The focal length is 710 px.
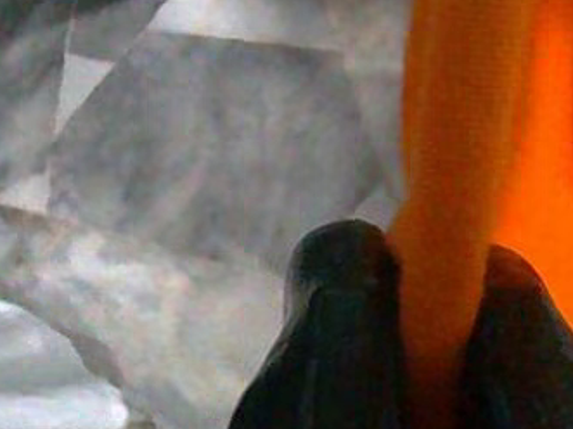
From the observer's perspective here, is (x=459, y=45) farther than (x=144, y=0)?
No

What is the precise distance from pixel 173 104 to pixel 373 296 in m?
0.93

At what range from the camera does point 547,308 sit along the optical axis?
68mm

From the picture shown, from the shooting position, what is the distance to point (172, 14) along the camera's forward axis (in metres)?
1.01

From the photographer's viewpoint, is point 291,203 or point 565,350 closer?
point 565,350

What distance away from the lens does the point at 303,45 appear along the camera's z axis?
0.90m

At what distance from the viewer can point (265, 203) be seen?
2.857 feet

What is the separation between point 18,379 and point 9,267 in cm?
31.3

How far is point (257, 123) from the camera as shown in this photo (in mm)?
904

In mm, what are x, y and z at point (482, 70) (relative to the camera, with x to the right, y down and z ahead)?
(18, -14, 64)

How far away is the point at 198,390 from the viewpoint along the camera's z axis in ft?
2.81

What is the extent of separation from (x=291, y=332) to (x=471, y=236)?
2.0cm

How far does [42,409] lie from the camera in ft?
2.42

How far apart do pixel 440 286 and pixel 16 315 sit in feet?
2.85

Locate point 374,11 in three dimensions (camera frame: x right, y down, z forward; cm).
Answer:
(11.0, -25.4, 87.1)

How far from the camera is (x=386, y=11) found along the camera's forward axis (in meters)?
0.86

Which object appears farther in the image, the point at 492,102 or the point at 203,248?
the point at 203,248

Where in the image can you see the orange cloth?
(561,123)
